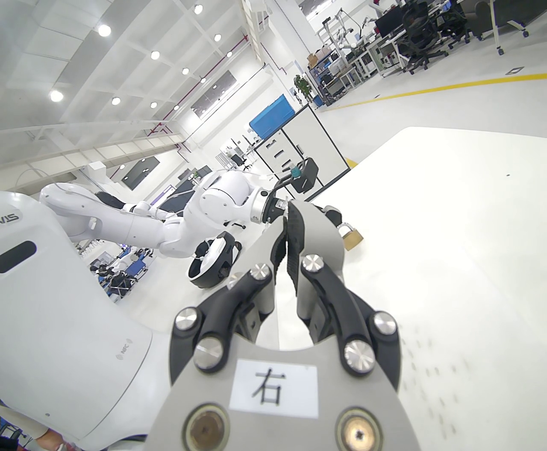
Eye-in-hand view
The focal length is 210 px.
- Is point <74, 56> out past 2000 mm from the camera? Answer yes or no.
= Yes.
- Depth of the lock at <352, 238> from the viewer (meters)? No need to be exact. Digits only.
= 0.43
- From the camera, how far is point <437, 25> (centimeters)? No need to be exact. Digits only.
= 315
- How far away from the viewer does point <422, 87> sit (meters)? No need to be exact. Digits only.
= 2.77
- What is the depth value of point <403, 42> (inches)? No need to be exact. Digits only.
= 135
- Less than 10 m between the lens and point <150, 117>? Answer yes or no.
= Yes.
